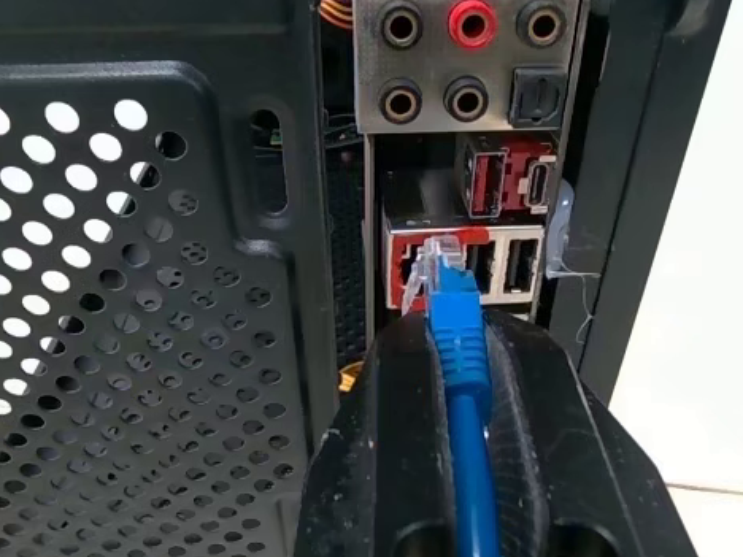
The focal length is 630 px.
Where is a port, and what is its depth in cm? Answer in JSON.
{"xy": [521, 253], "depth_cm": 13.5}
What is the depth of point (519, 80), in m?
0.111
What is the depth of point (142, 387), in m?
0.139
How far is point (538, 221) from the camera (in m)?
0.130
